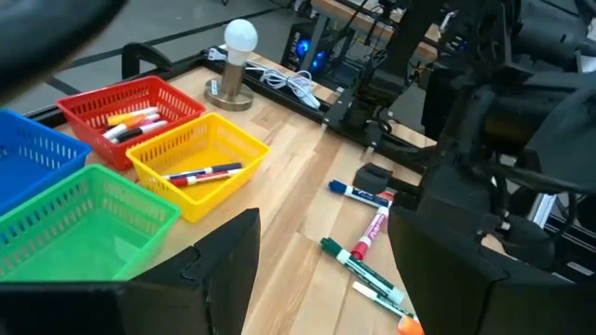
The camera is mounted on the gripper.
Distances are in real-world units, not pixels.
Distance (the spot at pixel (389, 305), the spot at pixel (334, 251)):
91 millimeters
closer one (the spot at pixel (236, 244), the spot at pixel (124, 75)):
the spot at pixel (236, 244)
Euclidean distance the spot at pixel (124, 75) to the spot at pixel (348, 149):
472 millimeters
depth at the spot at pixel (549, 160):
187 millimeters
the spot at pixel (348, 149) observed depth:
609 millimeters
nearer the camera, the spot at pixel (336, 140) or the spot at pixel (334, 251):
the spot at pixel (334, 251)
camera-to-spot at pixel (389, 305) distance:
363 millimeters
